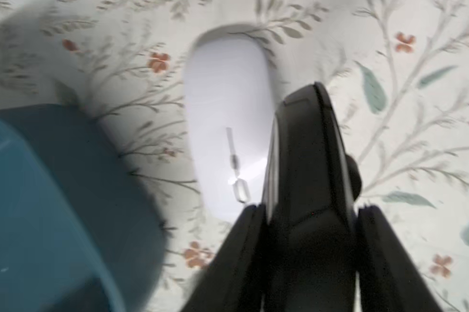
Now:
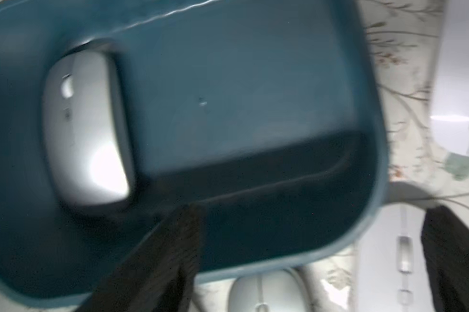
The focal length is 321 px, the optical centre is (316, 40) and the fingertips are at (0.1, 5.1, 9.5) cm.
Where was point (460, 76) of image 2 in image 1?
[211, 159]
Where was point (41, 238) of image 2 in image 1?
out of view
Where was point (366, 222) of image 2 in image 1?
out of view
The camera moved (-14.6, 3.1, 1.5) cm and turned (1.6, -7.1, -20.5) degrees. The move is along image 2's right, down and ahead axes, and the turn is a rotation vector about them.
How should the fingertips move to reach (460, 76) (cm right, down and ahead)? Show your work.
Same point in image 1: (211, 159)
Lens distortion: small
Without the rotation = (211, 159) rotated by (-1.6, 7.1, 20.5) degrees = (217, 128)
Parallax in x = 217 - 460 = -243 px
Pixels from centre = 217 - 316 = -99 px
Depth = (focal length × move right - pixels from centre × move ahead) / parallax = (321 × (-14.6) - (-99) × 1.5) / (-243) = (-4686.6 - (-148.5)) / (-243) = -4538.1 / (-243) = 18.7 cm
Right of the camera = (x - centre x) × depth / focal length = (460 - 316) × 18.7 / 321 = 8.4 cm
Down from the camera = (y - centre y) × depth / focal length = (76 - 40) × 18.7 / 321 = 2.1 cm
From the fingertips = (right, down, depth) - fingertips = (8.4, 2.1, 18.7) - (0.1, 5.1, 9.5) = (8.3, -3.0, 9.2) cm
Between the fingers? no
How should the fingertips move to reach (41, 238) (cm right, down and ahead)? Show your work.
Same point in image 1: out of view, so can't triangulate
Depth by eye ≈ 19.3 cm
Right of the camera ≈ -16.5 cm
Down from the camera ≈ 11.2 cm
From the fingertips = (right, down, depth) - fingertips = (-16.5, 11.2, 19.3) - (0.1, 5.1, 9.5) = (-16.6, 6.1, 9.8) cm
Between the fingers? no
